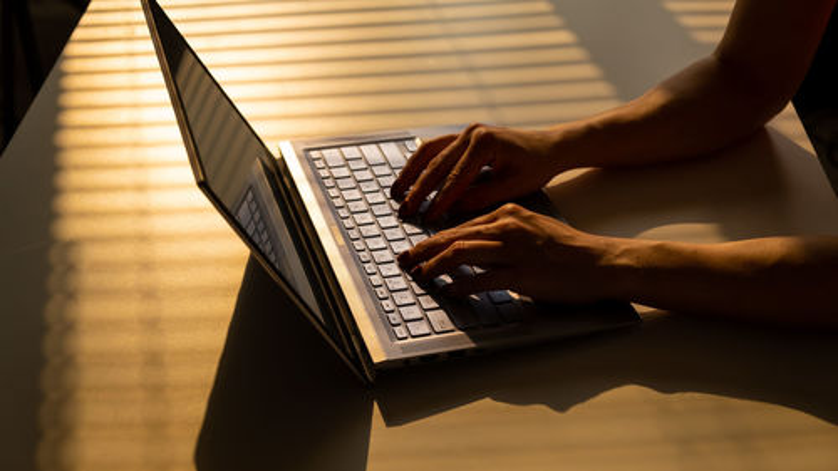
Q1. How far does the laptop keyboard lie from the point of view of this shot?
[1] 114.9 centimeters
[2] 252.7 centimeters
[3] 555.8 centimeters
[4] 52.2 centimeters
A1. 1

